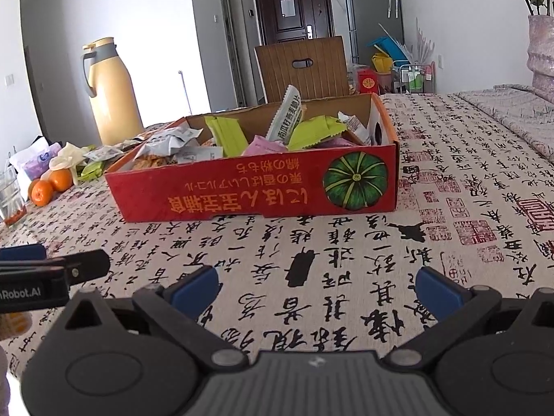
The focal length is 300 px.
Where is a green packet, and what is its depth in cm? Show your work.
Position in the image: (311, 131)
Edges: (290, 140), (340, 122)
Size in pixels = √((340 − 290)² + (140 − 122)²) = 53 px
Real size ≈ 5.0 cm
Depth = focal length × real size ÷ size in pixels = 300 × 5.0 ÷ 53 = 28.3 cm
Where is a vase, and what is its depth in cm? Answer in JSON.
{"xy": [551, 51], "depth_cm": 48.1}
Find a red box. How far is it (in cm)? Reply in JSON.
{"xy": [309, 181], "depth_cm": 27.4}
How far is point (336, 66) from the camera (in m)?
1.26
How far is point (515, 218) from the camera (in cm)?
24.7
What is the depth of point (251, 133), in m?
0.49
